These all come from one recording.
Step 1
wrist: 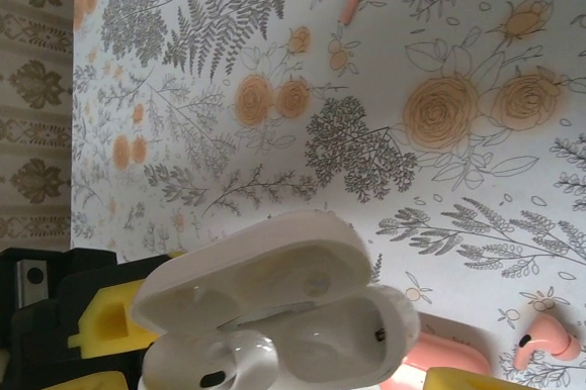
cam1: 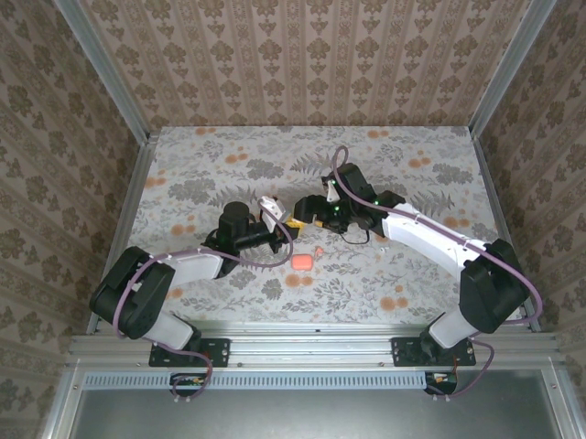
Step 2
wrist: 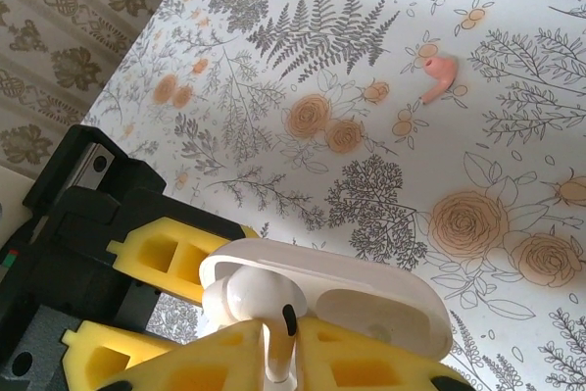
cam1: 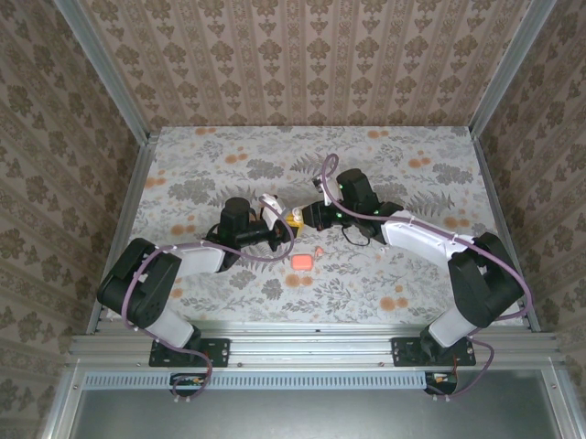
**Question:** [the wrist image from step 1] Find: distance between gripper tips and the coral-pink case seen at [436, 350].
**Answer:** Distance from the fingertips to the coral-pink case seen at [436, 350]: 0.146 m.

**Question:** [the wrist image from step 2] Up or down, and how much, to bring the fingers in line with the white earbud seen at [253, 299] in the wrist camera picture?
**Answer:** In the tool frame, the white earbud seen at [253, 299]'s up/down displacement from the approach line is 0.010 m up.

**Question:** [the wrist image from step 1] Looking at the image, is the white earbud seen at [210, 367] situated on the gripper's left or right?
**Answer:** The white earbud seen at [210, 367] is positioned to the gripper's left.

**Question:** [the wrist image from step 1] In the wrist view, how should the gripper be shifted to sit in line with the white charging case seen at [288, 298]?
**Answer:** Aligning the claw with the white charging case seen at [288, 298] in the gripper's frame takes 0.003 m to the right and 0.023 m up.

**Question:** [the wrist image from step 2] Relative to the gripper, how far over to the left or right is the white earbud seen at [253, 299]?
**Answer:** Seen from the wrist camera, the white earbud seen at [253, 299] is offset from the fingertips by 0.006 m to the left.

